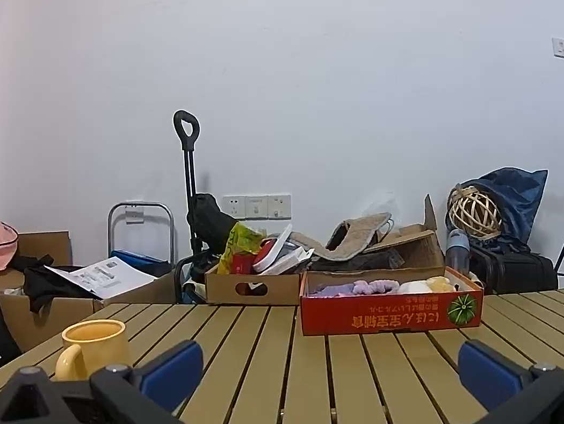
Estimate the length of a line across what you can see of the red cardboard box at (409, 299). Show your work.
Actual size ≈ 33.0 cm
Opposite edges: (300, 303), (482, 297)
Apparent size = √((482 - 300)² + (303 - 297)²) = 182 px
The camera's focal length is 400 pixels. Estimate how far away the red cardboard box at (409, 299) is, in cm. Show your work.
Depth = focal length · actual size / apparent size = 400 · 33.0 / 182 = 72.5 cm
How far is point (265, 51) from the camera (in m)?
1.41
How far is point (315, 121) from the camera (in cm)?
144.6
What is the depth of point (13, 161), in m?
1.43
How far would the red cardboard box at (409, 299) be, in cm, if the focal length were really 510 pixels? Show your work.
Depth = focal length · actual size / apparent size = 510 · 33.0 / 182 = 92.5 cm
